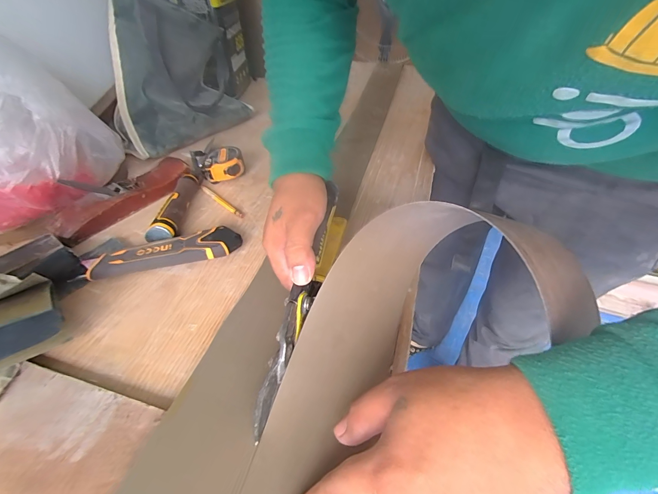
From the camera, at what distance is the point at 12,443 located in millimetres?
234

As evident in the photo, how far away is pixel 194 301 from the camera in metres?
0.343

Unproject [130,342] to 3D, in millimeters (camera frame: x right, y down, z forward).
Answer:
(-194, 93, 307)

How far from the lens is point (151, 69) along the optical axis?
0.501 metres

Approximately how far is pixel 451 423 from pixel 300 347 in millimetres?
134

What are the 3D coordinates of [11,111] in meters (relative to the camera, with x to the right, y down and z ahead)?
(-0.327, -0.139, 0.323)

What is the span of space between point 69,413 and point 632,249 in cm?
57.9

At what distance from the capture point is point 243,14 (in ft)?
2.639

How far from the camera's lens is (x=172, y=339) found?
1.013 feet

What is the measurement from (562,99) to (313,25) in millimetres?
243

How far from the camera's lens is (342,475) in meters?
0.181

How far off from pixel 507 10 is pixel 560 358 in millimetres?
185

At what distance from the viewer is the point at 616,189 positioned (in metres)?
0.335

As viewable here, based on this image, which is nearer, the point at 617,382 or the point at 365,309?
the point at 617,382

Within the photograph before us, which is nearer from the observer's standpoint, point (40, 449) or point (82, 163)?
point (40, 449)

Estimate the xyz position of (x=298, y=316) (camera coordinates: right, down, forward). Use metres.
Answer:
(-0.027, 0.060, 0.269)

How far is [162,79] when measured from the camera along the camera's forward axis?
20.35 inches

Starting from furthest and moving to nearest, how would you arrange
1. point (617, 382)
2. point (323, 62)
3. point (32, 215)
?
point (32, 215) > point (323, 62) > point (617, 382)

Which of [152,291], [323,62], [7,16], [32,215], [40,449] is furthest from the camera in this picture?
[7,16]

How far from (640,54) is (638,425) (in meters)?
0.165

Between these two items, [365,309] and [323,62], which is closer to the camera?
[365,309]

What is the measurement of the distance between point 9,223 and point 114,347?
0.718ft

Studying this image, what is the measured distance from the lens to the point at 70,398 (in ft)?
0.848
